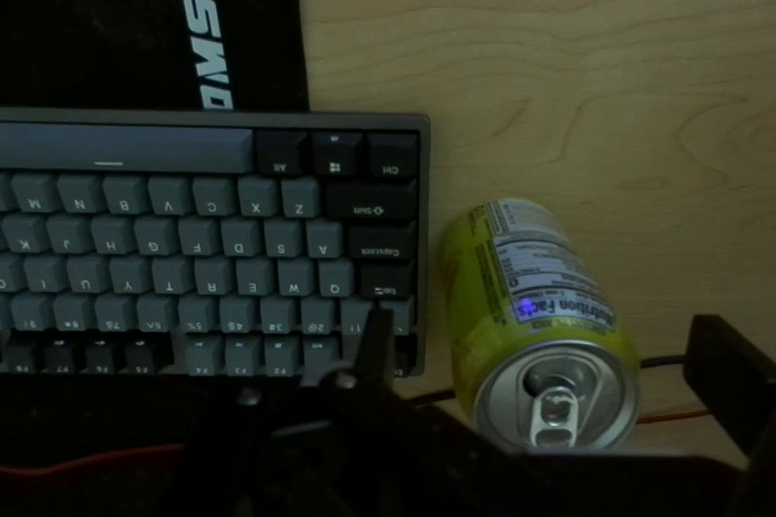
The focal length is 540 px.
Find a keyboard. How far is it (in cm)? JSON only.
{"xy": [156, 243], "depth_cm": 25.3}
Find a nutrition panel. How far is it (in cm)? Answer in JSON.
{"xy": [544, 273], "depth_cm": 20.2}
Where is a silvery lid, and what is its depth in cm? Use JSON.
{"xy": [608, 403], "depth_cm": 18.5}
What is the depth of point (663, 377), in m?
0.330
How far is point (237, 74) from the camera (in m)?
0.252
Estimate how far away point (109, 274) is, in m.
0.261
